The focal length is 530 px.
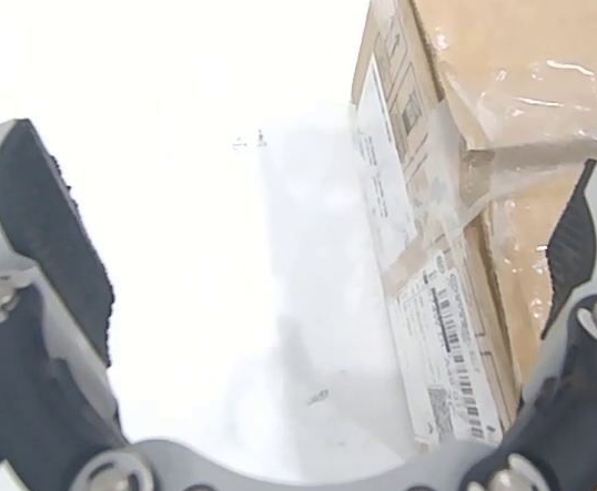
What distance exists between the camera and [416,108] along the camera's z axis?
8.39 inches

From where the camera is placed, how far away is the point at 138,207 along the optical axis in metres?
0.350

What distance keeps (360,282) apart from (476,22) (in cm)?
18.8

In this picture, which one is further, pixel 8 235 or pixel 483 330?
pixel 483 330

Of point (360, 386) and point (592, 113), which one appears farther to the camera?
point (360, 386)

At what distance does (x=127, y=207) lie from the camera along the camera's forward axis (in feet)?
1.149

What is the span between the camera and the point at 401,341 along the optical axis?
12.30 inches

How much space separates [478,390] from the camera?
0.665 ft

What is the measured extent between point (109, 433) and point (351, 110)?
316 millimetres

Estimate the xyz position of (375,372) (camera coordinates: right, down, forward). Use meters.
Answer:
(0.046, 0.075, 0.335)

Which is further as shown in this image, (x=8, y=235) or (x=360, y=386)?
(x=360, y=386)

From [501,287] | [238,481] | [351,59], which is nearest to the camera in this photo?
[238,481]

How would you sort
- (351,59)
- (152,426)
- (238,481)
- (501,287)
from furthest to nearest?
1. (351,59)
2. (152,426)
3. (501,287)
4. (238,481)

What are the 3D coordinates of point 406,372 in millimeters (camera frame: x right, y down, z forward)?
(61, 71, 315)

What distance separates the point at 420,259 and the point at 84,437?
19.1cm

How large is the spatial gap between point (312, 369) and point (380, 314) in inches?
2.08

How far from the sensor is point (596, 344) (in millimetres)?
84

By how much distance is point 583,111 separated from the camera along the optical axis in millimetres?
173

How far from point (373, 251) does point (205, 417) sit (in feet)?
0.459

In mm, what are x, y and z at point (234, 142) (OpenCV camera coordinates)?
(-44, -71, 362)

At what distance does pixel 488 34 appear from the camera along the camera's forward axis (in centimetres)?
19.4

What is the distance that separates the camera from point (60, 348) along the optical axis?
0.086 m

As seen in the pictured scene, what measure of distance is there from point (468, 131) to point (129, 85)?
278 mm
